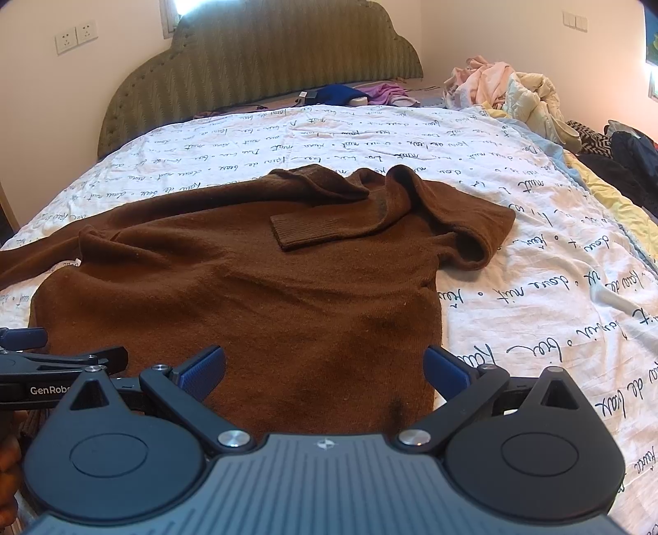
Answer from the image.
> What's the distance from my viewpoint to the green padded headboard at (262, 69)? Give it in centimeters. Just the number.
113.8
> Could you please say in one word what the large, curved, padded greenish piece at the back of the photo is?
Headboard
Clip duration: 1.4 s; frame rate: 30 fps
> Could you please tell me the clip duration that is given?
The clip duration is 1.4 s.
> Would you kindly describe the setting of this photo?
It is a bedroom with light-coloured walls.
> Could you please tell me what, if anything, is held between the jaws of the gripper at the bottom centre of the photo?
Nothing visible
